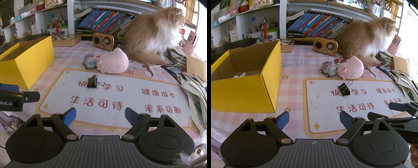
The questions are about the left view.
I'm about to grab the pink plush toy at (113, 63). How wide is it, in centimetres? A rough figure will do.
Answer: 11 cm
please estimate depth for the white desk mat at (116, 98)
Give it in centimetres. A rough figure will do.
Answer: 25 cm
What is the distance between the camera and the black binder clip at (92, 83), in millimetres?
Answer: 274 mm
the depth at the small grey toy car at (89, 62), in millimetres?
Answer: 328 mm
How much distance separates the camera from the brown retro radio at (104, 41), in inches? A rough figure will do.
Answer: 18 in
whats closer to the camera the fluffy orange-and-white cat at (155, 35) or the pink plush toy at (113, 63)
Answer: The pink plush toy
